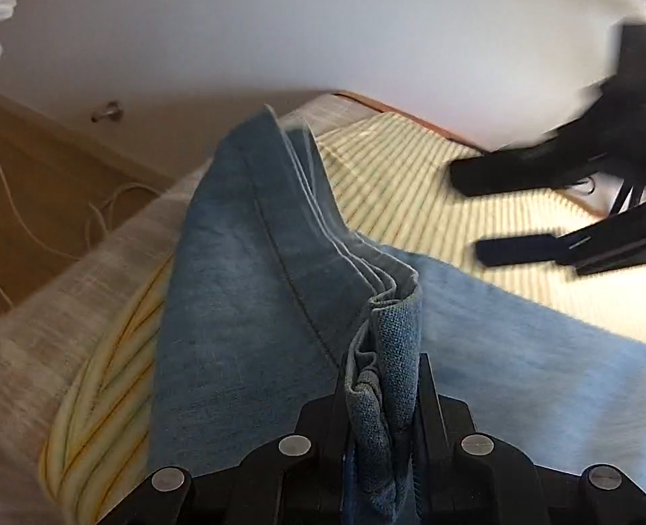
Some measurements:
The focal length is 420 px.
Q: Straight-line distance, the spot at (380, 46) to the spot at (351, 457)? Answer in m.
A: 0.657 meters
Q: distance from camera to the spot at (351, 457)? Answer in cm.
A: 8.0 centimeters
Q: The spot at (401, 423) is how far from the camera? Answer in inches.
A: 3.6 inches
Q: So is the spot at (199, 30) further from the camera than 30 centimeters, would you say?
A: yes
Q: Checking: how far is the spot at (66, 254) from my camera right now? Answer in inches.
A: 27.4 inches
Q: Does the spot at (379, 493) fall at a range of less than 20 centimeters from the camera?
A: yes
